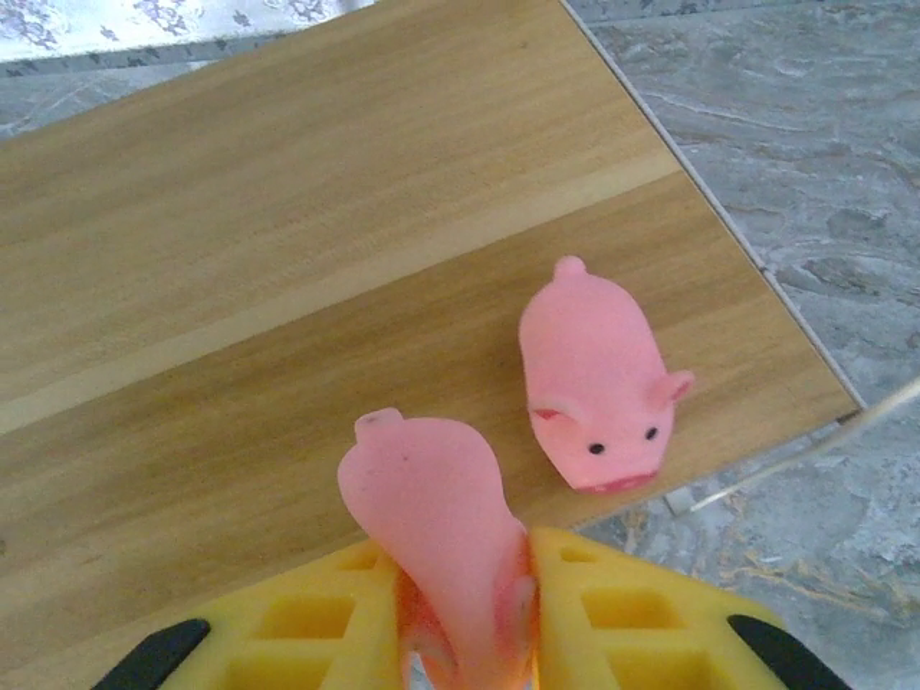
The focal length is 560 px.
Could you estimate how far the pink plastic pig at (420, 480) is from the camera?
A: 0.076 m B: 0.050 m
A
How big is the small pink plastic pig-like toy at (601, 391) along its longest side?
A: 0.045 m B: 0.021 m C: 0.094 m
A
width of the small pink plastic pig-like toy at (601, 391)?
A: 0.015 m B: 0.032 m
B
Which one is deeper in the image, the wooden board or the small pink plastic pig-like toy at (601, 391)?
A: the wooden board B: the small pink plastic pig-like toy
A
